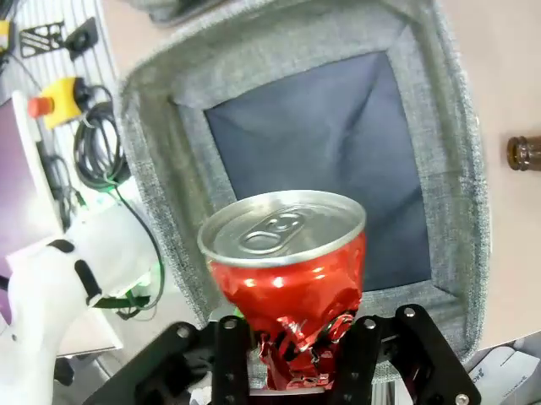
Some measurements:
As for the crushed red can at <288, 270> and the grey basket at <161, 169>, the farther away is the grey basket.
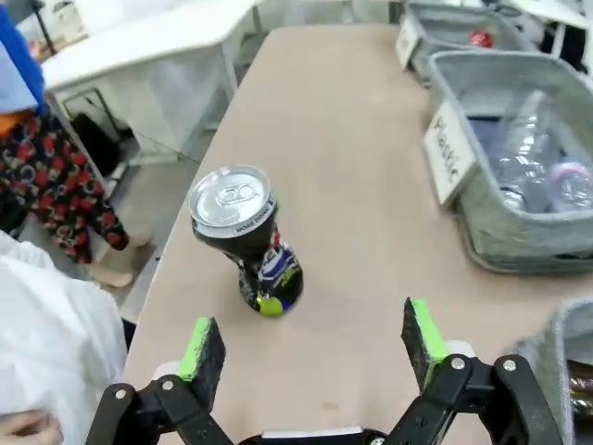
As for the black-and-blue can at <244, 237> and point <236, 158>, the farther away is point <236, 158>.
